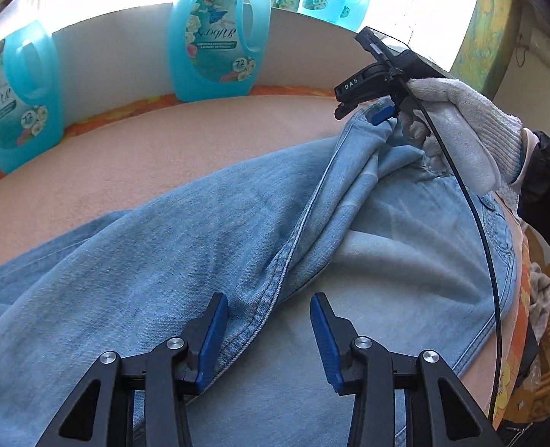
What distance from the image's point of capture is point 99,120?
27.6 cm

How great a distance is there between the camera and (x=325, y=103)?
0.431 m

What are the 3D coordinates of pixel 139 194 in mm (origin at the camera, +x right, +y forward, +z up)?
(-126, 194, 28)

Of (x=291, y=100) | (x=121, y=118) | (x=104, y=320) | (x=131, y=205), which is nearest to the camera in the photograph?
(x=104, y=320)

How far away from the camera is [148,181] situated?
206 millimetres

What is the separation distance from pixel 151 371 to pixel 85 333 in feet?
0.297

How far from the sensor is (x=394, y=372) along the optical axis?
0.060 m

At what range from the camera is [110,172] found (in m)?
0.206

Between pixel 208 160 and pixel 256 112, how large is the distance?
0.148 meters

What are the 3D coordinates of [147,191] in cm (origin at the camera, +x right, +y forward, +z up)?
(-12.0, 19.8, 3.2)

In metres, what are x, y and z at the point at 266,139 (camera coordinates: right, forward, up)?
(-0.011, 0.286, 0.107)

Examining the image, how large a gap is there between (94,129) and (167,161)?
17.6 centimetres

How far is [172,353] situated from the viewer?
0.215 feet

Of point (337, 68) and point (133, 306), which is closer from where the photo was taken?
point (133, 306)

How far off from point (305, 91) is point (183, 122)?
299 mm

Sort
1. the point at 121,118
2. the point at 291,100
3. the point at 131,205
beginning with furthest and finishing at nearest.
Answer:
1. the point at 291,100
2. the point at 121,118
3. the point at 131,205

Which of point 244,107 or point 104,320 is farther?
point 244,107

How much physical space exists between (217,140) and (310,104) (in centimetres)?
23.4

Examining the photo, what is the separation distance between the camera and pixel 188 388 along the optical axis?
0.058m

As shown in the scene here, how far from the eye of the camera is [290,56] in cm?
40.3

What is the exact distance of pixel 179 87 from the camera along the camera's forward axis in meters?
0.320

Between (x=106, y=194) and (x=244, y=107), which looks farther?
(x=244, y=107)

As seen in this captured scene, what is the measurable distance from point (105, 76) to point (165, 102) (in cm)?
12.2
